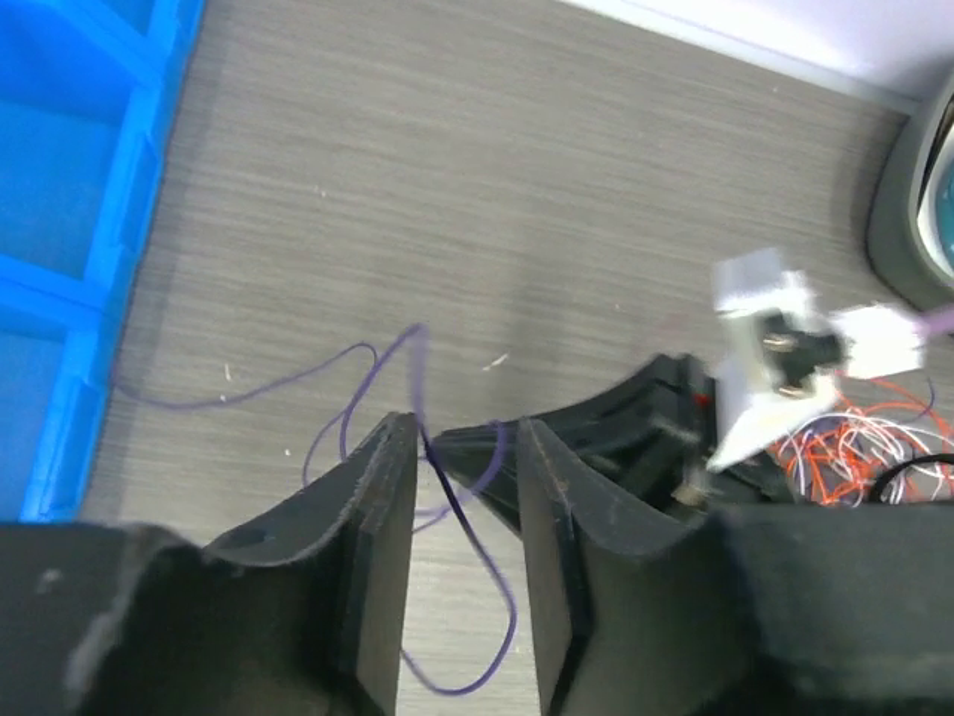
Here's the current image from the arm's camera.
(1) Estimate the camera's range to the blue bin @ 91,67. I need it in cm.
Solution: 34.3 cm
(2) Which side of the fingers is the blue bin @ 91,67 on, and how far over, in cm?
Solution: Left by 22.3 cm
